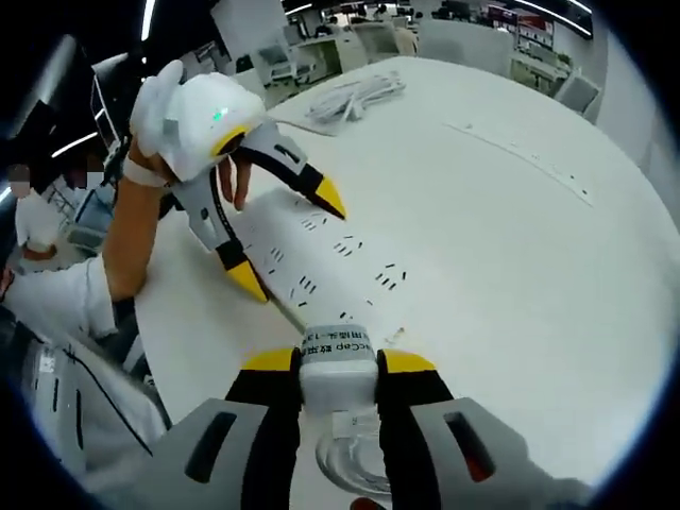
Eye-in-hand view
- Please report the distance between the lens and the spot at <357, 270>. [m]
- 0.175 metres.
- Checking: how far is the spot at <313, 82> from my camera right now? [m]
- 2.314 metres.
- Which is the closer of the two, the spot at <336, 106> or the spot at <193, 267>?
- The spot at <193, 267>.
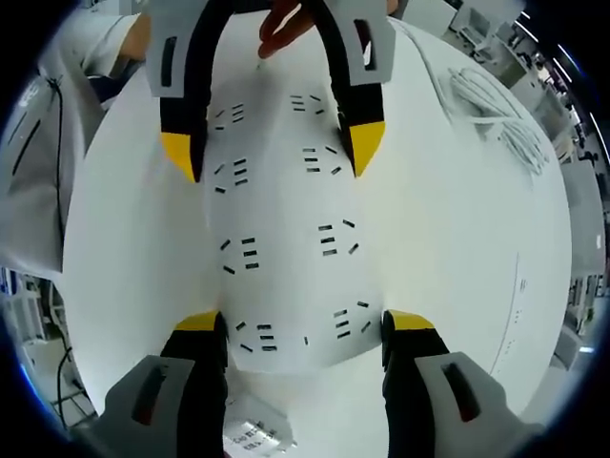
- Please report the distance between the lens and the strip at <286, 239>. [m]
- 0.105 metres.
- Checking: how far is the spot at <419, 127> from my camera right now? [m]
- 0.154 metres.
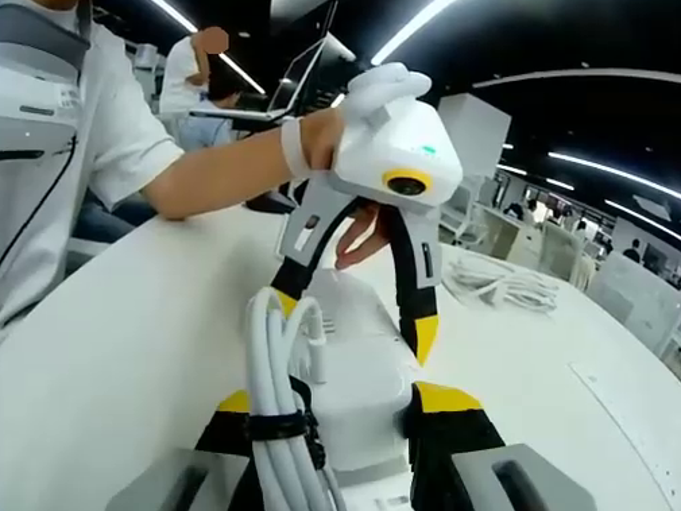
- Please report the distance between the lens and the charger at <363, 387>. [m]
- 0.094 metres.
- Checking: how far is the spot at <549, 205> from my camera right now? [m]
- 3.994 metres.
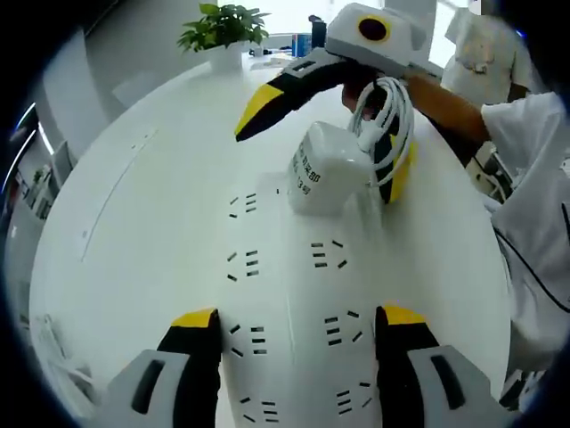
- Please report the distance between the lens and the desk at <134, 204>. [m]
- 0.181 metres.
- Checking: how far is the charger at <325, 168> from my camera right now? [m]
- 0.095 metres.
